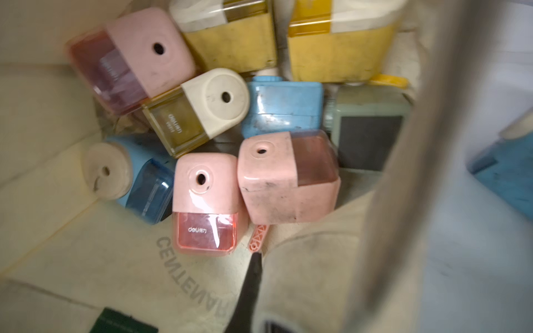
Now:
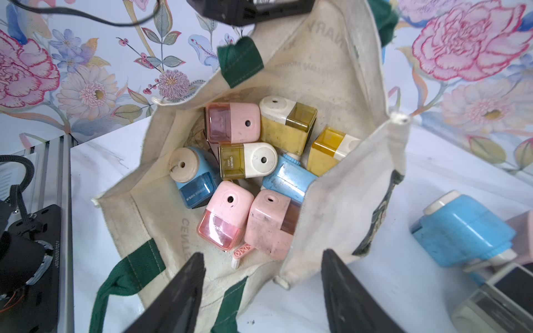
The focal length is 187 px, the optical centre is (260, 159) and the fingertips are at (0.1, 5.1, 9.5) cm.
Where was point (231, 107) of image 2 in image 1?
[112, 32]
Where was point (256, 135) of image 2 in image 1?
[186, 64]
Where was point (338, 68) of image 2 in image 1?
out of view
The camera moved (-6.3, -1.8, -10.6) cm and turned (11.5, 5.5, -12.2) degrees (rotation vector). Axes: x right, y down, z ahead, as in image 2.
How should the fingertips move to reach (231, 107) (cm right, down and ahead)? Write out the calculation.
Same point in image 1: (112, 32)
Lens distortion: small
With the camera's turn undone = (112, 32) rotated by (-11.5, -5.5, 12.2) degrees = (128, 47)
Disparity in x = 128 - 231 = -103 px
Pixels from centre = 128 - 260 = -132 px
Depth = (focal length · move right - pixels from centre · move ahead) / disparity = (187 · (-6.3) - (-132) · (-10.6)) / (-103) = (-1178.1 - 1399.2) / (-103) = -2577.3 / (-103) = 25.0 cm
Right of the camera ≈ -3.8 cm
Down from the camera ≈ -6.5 cm
From the fingertips = (right, down, depth) - fingertips = (-3.8, -6.5, 25.0) - (0.1, 5.1, 9.5) = (-3.9, -11.6, 15.5) cm
Between the fingers? no
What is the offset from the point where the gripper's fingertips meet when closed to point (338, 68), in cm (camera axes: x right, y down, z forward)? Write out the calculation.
Same point in image 1: out of view, so can't triangulate
Estimated depth ≈ 21.2 cm
Right of the camera ≈ 8.9 cm
Down from the camera ≈ -9.6 cm
From the fingertips = (right, down, depth) - fingertips = (8.9, -9.6, 21.2) - (0.1, 5.1, 9.5) = (8.8, -14.7, 11.7) cm
Between the fingers? no
